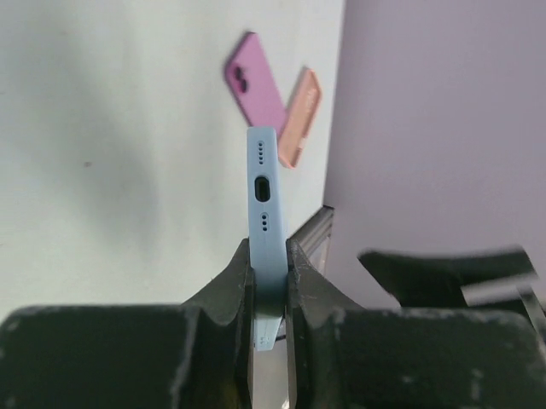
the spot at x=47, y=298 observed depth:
24.1 cm
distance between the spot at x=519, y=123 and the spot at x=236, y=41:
53.6 cm
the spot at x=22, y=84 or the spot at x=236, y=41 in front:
the spot at x=22, y=84
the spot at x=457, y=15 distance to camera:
57.6 cm
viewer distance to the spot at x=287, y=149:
51.9 cm
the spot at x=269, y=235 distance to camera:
11.4 cm
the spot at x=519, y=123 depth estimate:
59.2 cm
